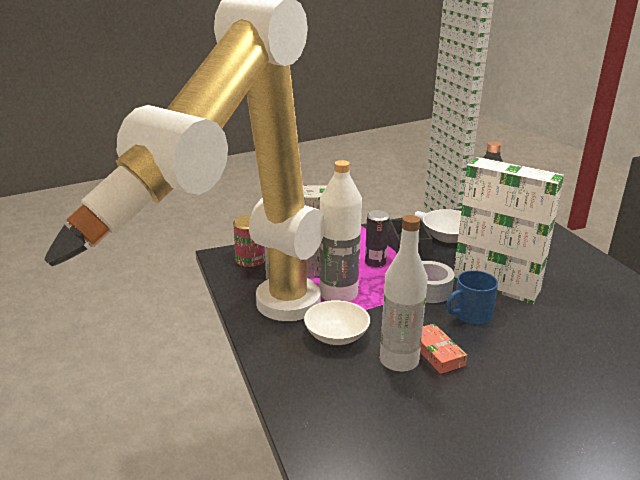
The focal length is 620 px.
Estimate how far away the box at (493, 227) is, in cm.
130.7
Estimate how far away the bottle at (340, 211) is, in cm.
138.2
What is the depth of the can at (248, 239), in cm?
149.5
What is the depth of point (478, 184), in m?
1.336
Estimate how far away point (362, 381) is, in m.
1.147
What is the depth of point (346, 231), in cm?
129.4
